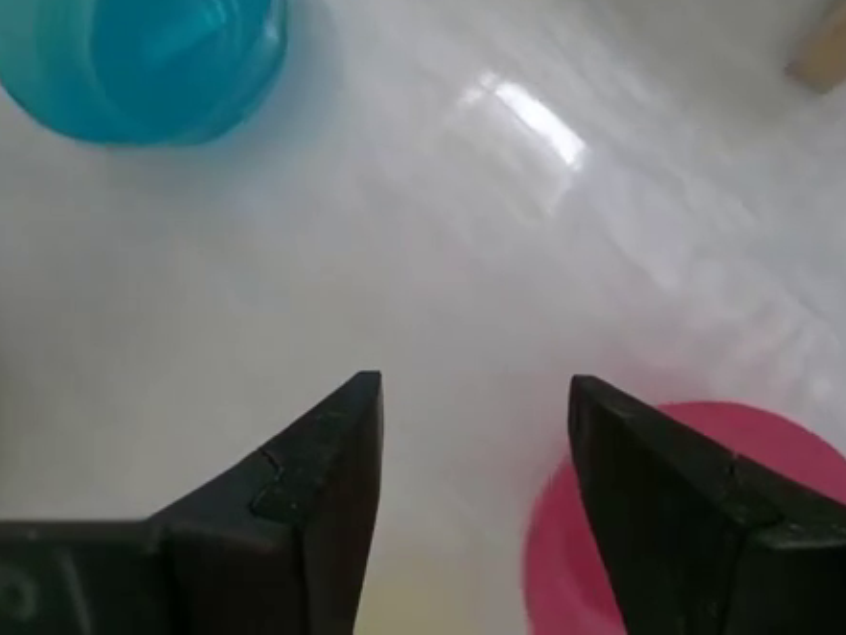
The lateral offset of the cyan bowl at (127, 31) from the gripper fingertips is 13.7 cm to the left.
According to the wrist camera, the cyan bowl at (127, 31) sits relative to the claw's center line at 6.9 cm up.
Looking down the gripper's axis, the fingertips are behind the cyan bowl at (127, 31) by 19.1 cm.
